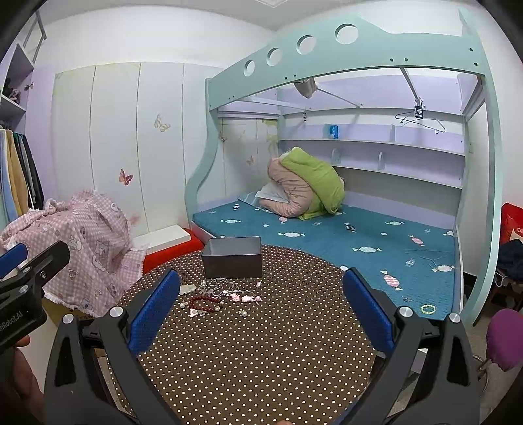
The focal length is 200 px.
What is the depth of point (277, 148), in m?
2.244
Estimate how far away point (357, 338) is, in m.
0.272
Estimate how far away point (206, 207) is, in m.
1.834
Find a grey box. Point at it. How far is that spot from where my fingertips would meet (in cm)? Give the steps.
Where the fingertips would meet: at (262, 268), depth ≈ 12.9 cm
Grey box: at (226, 257), depth ≈ 45.7 cm
Forward = object depth - fingertip depth = 45.7 - 12.9 = 32.8 cm
Right of the fingertips ≈ -8.3 cm
Down from the fingertips ≈ 6.7 cm
Total distance = √(forward² + right² + down²) = √(32.8² + (-8.3)² + 6.7²) = 34.5 cm
